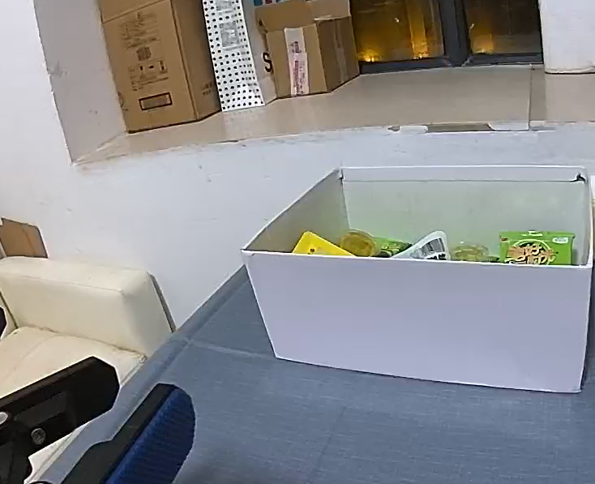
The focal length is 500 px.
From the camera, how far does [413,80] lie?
3.259ft

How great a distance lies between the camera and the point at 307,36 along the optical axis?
982mm

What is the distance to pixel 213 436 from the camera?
401 mm

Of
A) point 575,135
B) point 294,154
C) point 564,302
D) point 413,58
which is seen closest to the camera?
point 564,302

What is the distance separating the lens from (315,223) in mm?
542

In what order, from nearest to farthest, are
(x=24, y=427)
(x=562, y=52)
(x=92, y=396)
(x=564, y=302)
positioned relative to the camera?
(x=24, y=427) < (x=92, y=396) < (x=564, y=302) < (x=562, y=52)

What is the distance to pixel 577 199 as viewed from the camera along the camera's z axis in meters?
0.45

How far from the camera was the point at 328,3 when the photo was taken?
113.7cm

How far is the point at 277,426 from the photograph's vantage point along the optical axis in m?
0.40

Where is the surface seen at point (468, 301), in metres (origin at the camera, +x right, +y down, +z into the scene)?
(0.122, 0.044, 0.341)

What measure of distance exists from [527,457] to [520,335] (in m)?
0.09

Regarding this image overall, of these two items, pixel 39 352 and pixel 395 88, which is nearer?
pixel 395 88

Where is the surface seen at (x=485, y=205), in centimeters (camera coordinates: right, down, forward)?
(20.0, -4.0, 50.6)

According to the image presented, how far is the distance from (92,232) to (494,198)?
2.926ft

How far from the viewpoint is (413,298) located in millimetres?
363

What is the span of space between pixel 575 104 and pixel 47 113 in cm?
102.5

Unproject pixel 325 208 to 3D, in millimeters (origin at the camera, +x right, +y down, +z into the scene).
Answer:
(31, -37, 561)

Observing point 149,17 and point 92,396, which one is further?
point 149,17

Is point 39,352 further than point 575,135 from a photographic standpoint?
Yes

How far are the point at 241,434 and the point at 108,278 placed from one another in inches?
29.14

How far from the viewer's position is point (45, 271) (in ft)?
3.74

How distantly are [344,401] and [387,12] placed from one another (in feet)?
3.34

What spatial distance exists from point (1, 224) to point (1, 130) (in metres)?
0.32
